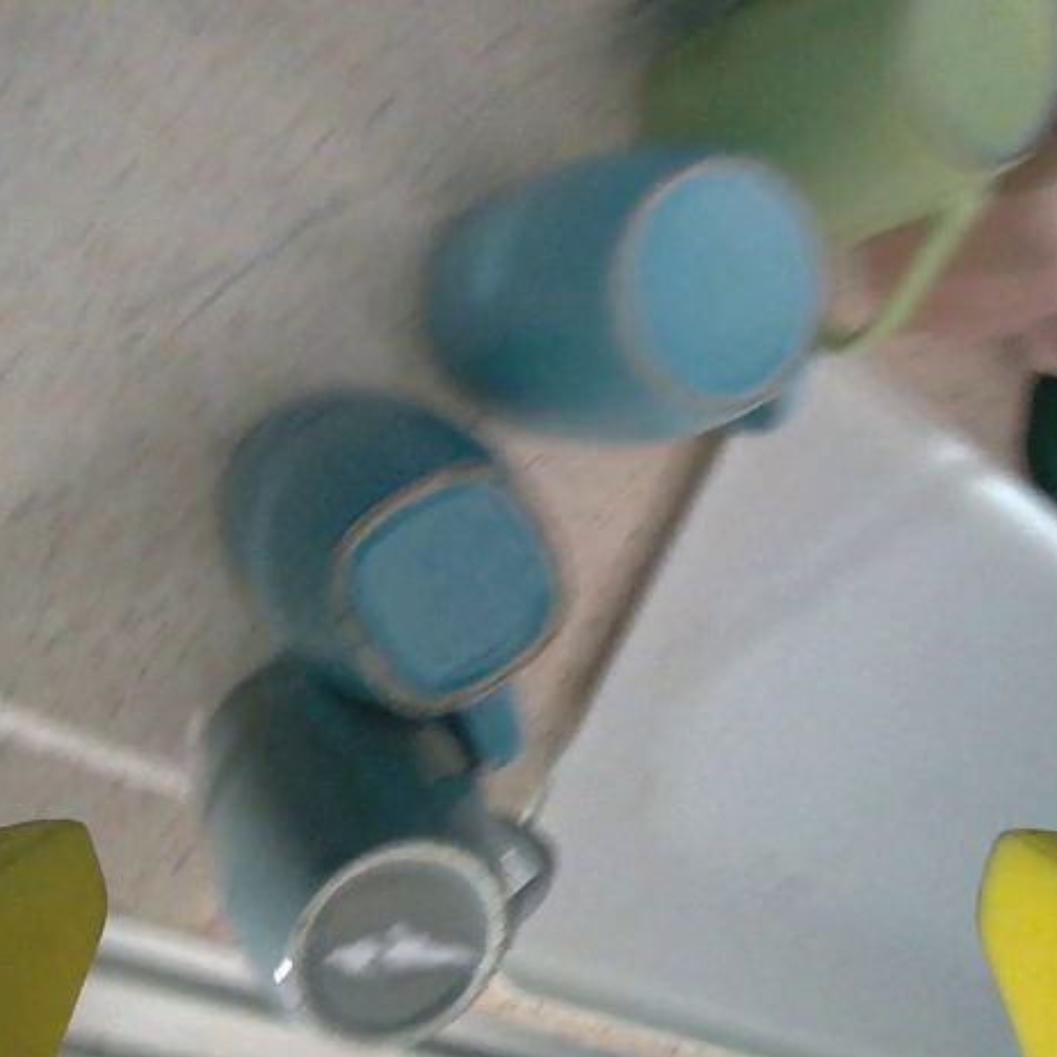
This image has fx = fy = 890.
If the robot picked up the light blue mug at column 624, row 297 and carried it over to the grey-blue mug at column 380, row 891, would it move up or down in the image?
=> down
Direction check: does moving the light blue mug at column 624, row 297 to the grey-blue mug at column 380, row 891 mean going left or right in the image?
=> left
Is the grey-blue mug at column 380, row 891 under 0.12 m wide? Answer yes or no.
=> yes
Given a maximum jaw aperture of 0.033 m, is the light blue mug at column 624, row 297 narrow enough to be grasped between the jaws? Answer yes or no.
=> no
